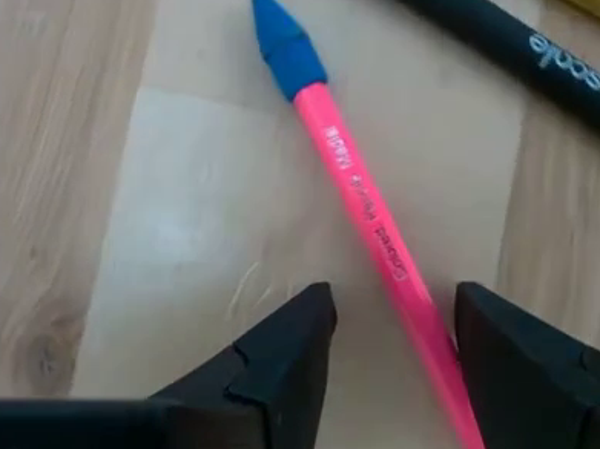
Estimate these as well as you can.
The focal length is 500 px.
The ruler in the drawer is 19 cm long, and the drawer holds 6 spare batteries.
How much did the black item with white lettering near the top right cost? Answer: I can't tell its price from a photo.
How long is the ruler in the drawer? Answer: 19 cm
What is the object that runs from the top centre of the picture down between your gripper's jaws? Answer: A pink pencil
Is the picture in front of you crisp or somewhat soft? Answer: It is somewhat soft, with fine details such as the small printed lettering looking blurry.
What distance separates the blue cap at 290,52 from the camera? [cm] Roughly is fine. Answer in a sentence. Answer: As far as I can tell, the blue cap at 290,52 is 9 cm from the camera.
